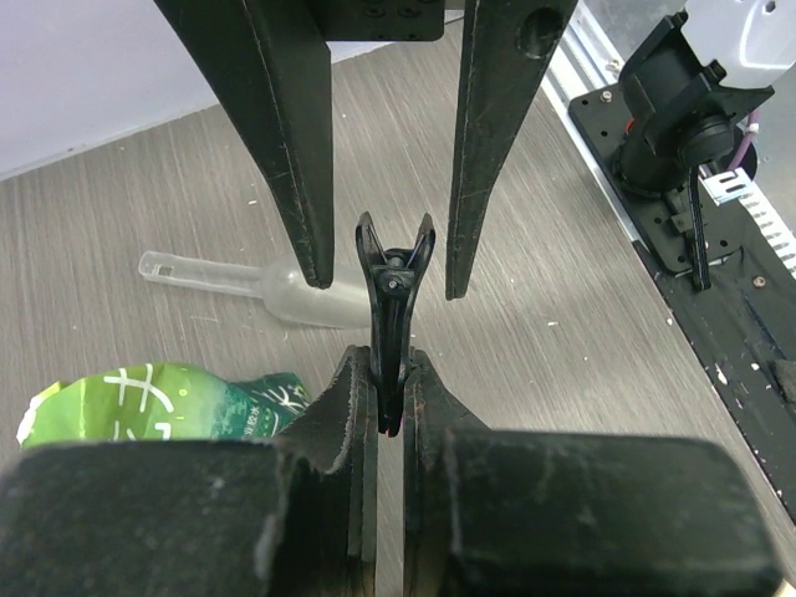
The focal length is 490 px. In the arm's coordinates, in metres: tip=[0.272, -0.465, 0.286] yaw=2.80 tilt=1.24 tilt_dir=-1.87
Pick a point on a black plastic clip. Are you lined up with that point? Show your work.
Black plastic clip: at (393, 270)
Spot straight below the gripper: (388, 360)
Offset right in the image ≈ 0.003 m
Offset up in the image ≈ 0.023 m
Image right, in the arm's axes = (cos(yaw), sin(yaw)) = (cos(2.80), sin(2.80)) = (-0.942, 0.335)
Image up, in the arm's axes = (-sin(yaw), cos(yaw)) = (-0.335, -0.942)
Move = offset right * image right + offset up * image up = 0.003 * (-0.942, 0.335) + 0.023 * (-0.335, -0.942) = (-0.011, -0.021) m
Goal = tip + move = (0.272, -0.465) + (-0.011, -0.021) = (0.261, -0.486) m
Distance to move = sqrt((-0.011)^2 + (-0.021)^2) = 0.024 m
Lined up (within 0.02 m)? 0.024 >= 0.02, so no
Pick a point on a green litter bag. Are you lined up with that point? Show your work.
Green litter bag: at (164, 401)
Spot straight below the gripper: (388, 360)
Offset right in the image ≈ -0.134 m
Offset up in the image ≈ 0.007 m (measured in the arm's xy plane; from this camera angle, the point appears below the landing spot)
Image right, in the arm's axes = (cos(yaw), sin(yaw)) = (cos(2.80), sin(2.80)) = (-0.942, 0.335)
Image up, in the arm's axes = (-sin(yaw), cos(yaw)) = (-0.335, -0.942)
Move = offset right * image right + offset up * image up = -0.134 * (-0.942, 0.335) + 0.007 * (-0.335, -0.942) = (0.124, -0.051) m
Goal = tip + move = (0.272, -0.465) + (0.124, -0.051) = (0.396, -0.516) m
Distance to move = sqrt(0.124^2 + (-0.051)^2) = 0.134 m
Lined up (within 0.02 m)? 0.134 >= 0.02, so no
